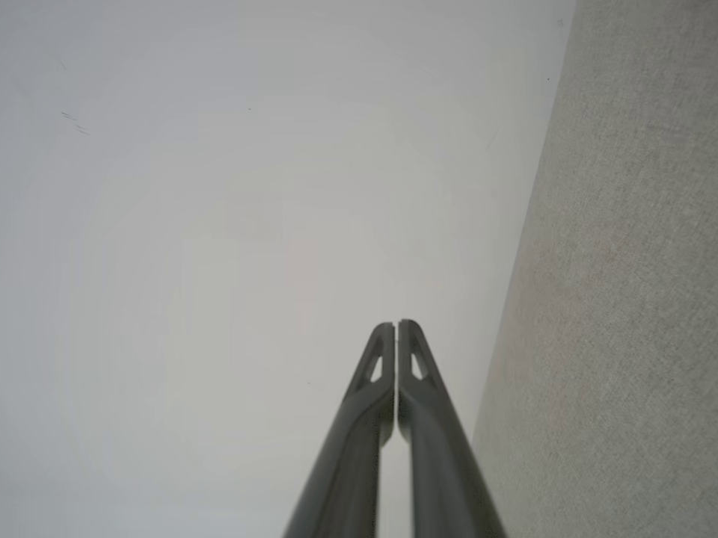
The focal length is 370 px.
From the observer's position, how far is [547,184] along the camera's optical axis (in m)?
0.329

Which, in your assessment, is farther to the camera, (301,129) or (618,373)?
(301,129)

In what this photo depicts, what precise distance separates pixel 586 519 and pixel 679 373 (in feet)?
0.483

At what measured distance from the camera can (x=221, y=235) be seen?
528mm

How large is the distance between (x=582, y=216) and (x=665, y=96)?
0.325 ft

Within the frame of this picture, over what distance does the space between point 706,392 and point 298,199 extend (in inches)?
17.99

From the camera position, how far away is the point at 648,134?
0.187 meters

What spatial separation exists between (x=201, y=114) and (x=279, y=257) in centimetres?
20.7

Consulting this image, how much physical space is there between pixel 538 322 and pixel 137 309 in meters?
0.555

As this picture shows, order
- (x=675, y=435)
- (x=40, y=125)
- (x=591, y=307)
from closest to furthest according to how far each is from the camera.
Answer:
(x=675, y=435) < (x=591, y=307) < (x=40, y=125)

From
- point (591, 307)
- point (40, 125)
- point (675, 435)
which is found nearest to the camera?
point (675, 435)

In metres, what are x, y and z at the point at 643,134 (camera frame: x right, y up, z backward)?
(0.161, 0.077, -0.191)

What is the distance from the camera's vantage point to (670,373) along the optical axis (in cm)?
16.5

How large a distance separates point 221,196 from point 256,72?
0.163 metres

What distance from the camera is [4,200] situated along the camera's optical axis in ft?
1.676

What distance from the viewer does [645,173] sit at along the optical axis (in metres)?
0.189

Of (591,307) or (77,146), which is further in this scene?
(77,146)

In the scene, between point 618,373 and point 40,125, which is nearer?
point 618,373

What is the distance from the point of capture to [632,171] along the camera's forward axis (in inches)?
7.85

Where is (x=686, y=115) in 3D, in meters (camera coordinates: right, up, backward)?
(0.158, 0.074, -0.159)

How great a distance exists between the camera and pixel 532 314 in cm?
34.5

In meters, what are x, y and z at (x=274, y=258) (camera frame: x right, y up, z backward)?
(-0.121, 0.015, -0.542)

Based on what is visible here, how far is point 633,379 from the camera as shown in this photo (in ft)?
0.629
